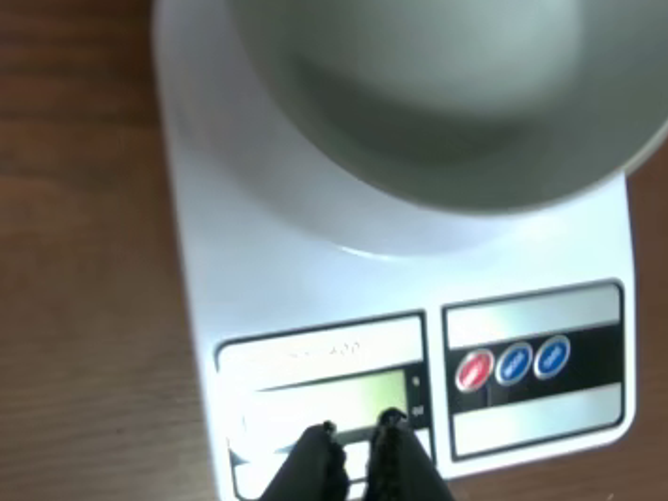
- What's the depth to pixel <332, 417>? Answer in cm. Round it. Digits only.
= 20
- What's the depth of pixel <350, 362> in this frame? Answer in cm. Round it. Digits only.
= 20
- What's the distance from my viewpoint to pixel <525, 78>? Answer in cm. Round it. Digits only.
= 18
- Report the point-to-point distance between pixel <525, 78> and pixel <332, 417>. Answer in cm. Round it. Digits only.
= 12
